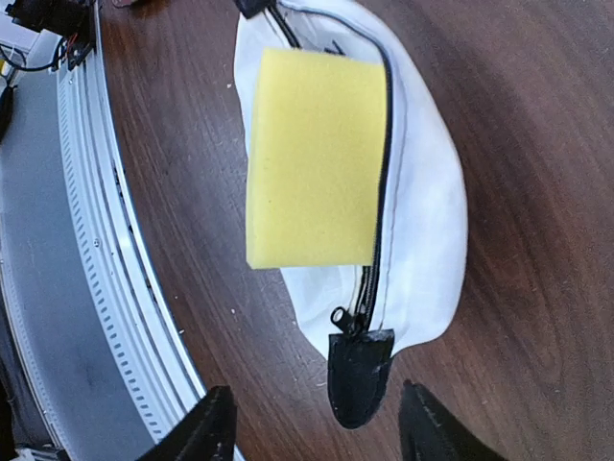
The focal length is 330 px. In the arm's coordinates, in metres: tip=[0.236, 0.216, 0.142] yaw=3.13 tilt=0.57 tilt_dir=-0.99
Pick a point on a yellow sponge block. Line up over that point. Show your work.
Yellow sponge block: pixel (318, 124)
Spot straight below the gripper: (335, 380)
Gap right in the picture ≈ -0.004 m
Gap up in the picture ≈ 0.094 m
Picture right, in the arm's axes = (cos(yaw), sin(yaw)) = (cos(3.13), sin(3.13)) = (-1.000, 0.012)
Picture up, in the arm's axes = (-sin(yaw), cos(yaw)) = (-0.012, -1.000)
Move = gap right · picture right + gap up · picture up = -0.004 · (-1.000, 0.012) + 0.094 · (-0.012, -1.000) = (0.003, -0.094) m
Goal = tip + move = (0.236, 0.216) + (0.003, -0.094) = (0.239, 0.122) m
Distance to move = √(0.003² + (-0.094)²) = 0.094 m
Lined up before moving (within 0.02 m)? 0.094 ≥ 0.02, so no
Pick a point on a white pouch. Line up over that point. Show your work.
White pouch: pixel (359, 314)
Spot straight below the gripper: (335, 380)
Gap right in the picture ≈ 0.007 m
Gap up in the picture ≈ 0.024 m
Picture right, in the arm's axes = (cos(yaw), sin(yaw)) = (cos(3.13), sin(3.13)) = (-1.000, 0.012)
Picture up, in the arm's axes = (-sin(yaw), cos(yaw)) = (-0.012, -1.000)
Move = gap right · picture right + gap up · picture up = 0.007 · (-1.000, 0.012) + 0.024 · (-0.012, -1.000) = (-0.007, -0.024) m
Goal = tip + move = (0.236, 0.216) + (-0.007, -0.024) = (0.229, 0.192) m
Distance to move = √((-0.007)² + (-0.024)²) = 0.025 m
Lined up before moving (within 0.02 m)? 0.025 ≥ 0.02, so no
